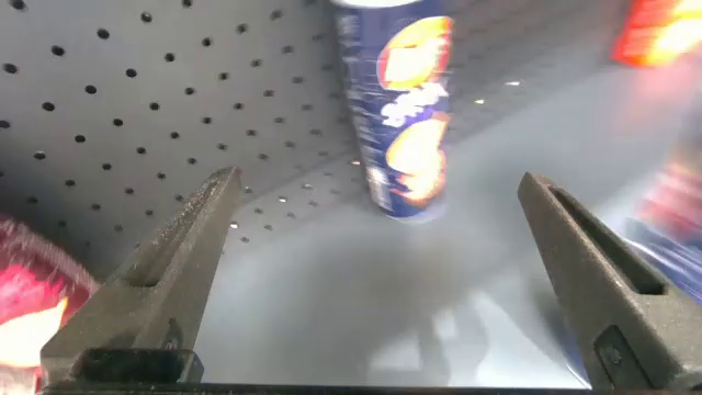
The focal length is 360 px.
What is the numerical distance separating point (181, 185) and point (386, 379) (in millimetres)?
218

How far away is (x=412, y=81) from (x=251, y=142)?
13.8 cm

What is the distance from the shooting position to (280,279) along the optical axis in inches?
13.08

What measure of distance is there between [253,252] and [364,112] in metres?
0.18

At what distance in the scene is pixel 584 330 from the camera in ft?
0.29

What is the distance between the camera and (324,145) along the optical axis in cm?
33.5

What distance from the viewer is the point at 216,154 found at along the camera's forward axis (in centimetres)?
28.8

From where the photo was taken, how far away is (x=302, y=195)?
0.36 metres

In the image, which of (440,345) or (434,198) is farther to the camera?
(434,198)

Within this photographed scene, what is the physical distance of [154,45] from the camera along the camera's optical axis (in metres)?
0.23

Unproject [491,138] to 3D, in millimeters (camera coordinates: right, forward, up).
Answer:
(161, 409, 72)

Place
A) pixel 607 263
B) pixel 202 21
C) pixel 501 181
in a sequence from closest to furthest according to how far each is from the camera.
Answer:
pixel 607 263, pixel 202 21, pixel 501 181

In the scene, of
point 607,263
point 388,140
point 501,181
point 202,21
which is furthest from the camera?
point 501,181

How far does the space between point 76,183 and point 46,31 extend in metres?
0.10

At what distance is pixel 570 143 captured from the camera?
394 millimetres

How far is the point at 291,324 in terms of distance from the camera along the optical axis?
30.3 cm

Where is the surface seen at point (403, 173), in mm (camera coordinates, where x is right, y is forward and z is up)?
(46, 316, 25)

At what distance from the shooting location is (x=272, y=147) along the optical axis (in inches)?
12.20

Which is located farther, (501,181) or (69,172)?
(501,181)

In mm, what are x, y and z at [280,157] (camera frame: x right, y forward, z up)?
(-63, 319, 40)

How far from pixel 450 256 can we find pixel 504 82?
22.2 cm

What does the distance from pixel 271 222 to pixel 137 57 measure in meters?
0.18

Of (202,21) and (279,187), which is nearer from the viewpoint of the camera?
(202,21)
